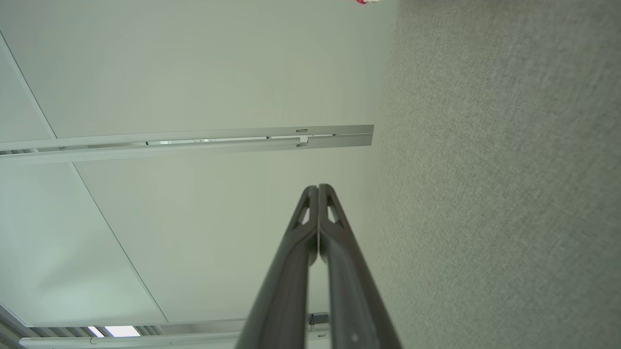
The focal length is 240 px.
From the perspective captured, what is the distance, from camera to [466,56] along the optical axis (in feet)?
0.550

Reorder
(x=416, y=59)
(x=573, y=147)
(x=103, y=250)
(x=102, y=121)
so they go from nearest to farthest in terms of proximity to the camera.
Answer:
(x=573, y=147) < (x=416, y=59) < (x=102, y=121) < (x=103, y=250)

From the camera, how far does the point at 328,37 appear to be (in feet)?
2.019

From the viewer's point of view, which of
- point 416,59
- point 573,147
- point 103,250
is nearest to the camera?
point 573,147

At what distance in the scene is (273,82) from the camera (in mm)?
664

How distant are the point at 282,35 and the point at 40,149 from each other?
78.7 cm

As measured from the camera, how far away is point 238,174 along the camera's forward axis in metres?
0.788

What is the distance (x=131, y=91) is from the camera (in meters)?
0.640

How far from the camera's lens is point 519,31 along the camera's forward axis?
12.6 cm

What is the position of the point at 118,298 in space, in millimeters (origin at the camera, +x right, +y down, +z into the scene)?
(-834, 540, 1030)

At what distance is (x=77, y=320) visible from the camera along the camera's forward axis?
1087mm

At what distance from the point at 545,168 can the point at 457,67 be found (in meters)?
0.097

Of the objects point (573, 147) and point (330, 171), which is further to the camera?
point (330, 171)

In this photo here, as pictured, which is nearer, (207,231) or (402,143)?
(402,143)

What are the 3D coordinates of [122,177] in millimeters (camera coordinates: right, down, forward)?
(-590, 10, 754)

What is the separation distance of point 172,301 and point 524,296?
4.245ft

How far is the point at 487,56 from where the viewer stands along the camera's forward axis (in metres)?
0.149

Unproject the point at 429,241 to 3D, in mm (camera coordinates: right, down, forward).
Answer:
(114, 64, 233)

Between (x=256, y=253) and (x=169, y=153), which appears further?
(x=256, y=253)

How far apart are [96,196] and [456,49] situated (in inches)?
40.15

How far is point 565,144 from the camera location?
0.353 ft

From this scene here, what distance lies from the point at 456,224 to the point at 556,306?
81 millimetres

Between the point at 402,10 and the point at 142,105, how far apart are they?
2.262ft
